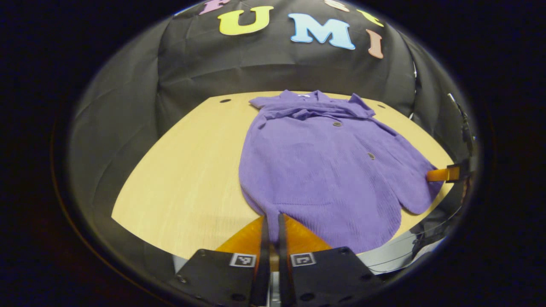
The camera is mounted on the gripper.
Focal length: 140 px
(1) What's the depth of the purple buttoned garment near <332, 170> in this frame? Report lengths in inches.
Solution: Roughly 8.3 in.
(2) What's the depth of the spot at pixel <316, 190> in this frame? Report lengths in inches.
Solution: Roughly 7.1 in.
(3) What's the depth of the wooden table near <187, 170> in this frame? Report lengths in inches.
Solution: Roughly 9.1 in.
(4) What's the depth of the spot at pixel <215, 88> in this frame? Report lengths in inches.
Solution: Roughly 28.0 in.
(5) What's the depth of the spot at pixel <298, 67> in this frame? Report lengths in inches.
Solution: Roughly 23.8 in.
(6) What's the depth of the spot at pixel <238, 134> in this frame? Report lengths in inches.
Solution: Roughly 12.8 in.
